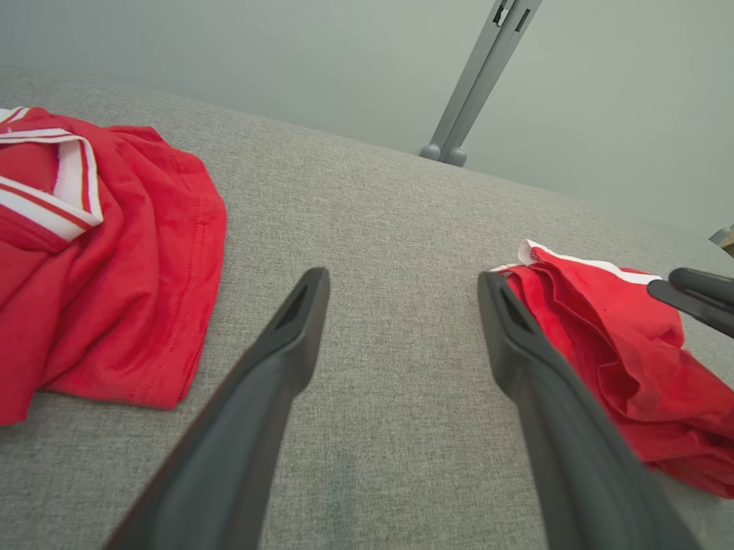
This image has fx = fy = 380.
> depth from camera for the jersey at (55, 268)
about 156 mm
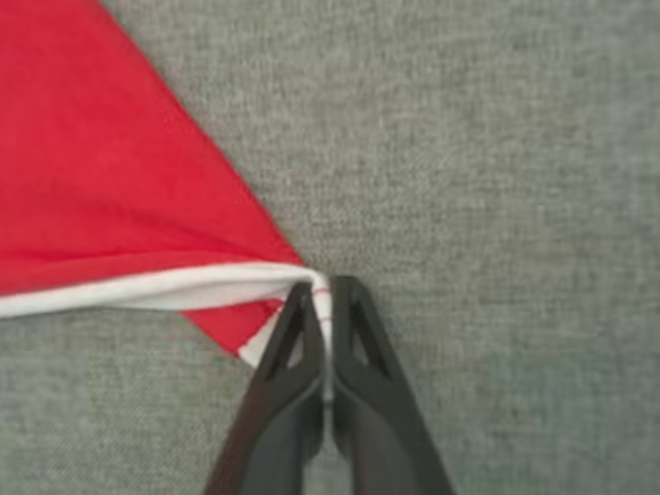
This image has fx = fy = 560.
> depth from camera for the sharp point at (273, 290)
about 94 mm
